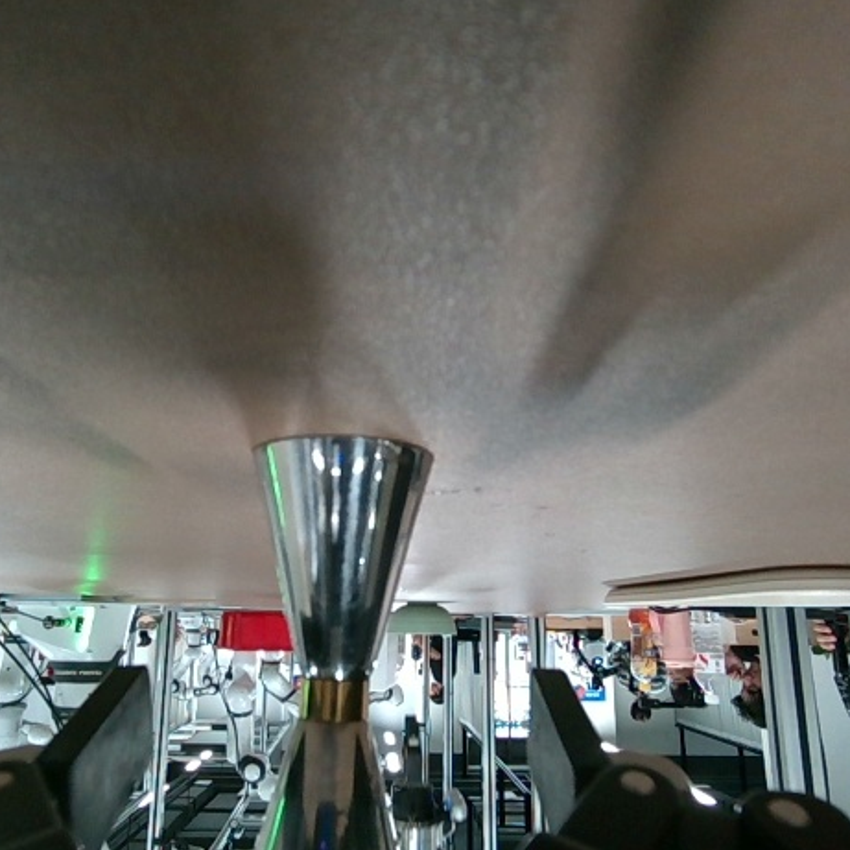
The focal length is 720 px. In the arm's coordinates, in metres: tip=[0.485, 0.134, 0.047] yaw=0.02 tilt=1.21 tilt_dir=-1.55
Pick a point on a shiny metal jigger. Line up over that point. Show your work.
Shiny metal jigger: pixel (334, 550)
Spot straight below the gripper: (341, 473)
Error right in the picture ≈ 0.001 m
Error up in the picture ≈ 0.027 m, ignoring height (the point only appears below the landing spot because of the viewpoint)
Picture right, in the arm's axes = (cos(yaw), sin(yaw)) = (cos(0.02), sin(0.02)) = (1.000, 0.020)
Picture up, in the arm's axes = (-sin(yaw), cos(yaw)) = (-0.020, 1.000)
Move = error right · picture right + error up · picture up = 0.001 · (1.000, 0.020) + 0.027 · (-0.020, 1.000) = (0.000, 0.027) m
New position = tip + move = (0.485, 0.134) + (0.000, 0.027) = (0.485, 0.161) m
Distance to move = √(0.000² + 0.027²) = 0.027 m
Lined up already (within 0.02 m)? 0.027 ≥ 0.02, so no
